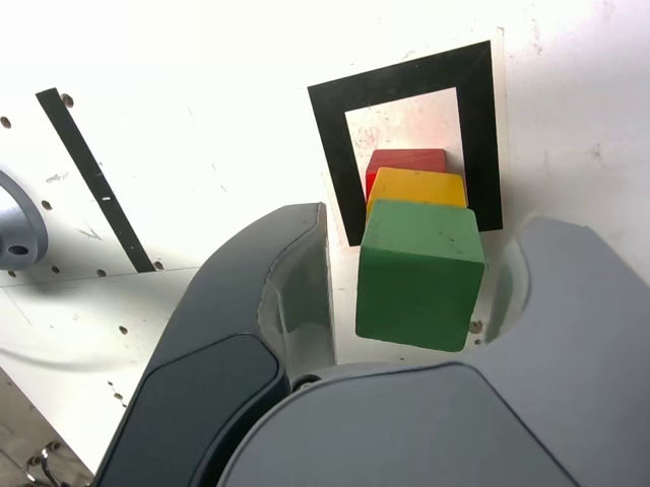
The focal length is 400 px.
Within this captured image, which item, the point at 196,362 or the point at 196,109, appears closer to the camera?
the point at 196,362

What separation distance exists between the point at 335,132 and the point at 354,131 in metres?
0.012

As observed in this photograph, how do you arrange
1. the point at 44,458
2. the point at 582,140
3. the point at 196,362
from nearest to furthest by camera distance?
1. the point at 196,362
2. the point at 582,140
3. the point at 44,458

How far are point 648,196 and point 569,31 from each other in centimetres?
9.9

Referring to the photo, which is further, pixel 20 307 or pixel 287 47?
pixel 20 307

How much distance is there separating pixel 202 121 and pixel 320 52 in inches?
3.46

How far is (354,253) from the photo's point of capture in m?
0.276

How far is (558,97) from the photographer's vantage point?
199 millimetres

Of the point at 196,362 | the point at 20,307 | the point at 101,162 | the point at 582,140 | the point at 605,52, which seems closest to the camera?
the point at 196,362

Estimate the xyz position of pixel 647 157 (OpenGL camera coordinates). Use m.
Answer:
(0.168, 0.045, -0.203)

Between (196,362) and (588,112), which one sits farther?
(588,112)

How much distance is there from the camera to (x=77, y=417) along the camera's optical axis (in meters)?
0.500

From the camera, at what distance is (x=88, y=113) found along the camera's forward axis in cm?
26.9

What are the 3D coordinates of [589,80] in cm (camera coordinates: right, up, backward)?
(13.1, 8.0, -19.3)

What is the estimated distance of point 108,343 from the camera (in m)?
0.400

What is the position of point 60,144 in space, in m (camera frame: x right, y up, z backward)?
(-0.192, 0.073, -0.288)

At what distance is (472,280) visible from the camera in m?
0.120

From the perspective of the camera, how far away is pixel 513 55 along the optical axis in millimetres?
195

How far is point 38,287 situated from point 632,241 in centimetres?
48.1

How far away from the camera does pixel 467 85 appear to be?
0.678ft

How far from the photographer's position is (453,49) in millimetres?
200

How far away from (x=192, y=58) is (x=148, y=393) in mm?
220

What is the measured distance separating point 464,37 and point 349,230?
0.129m
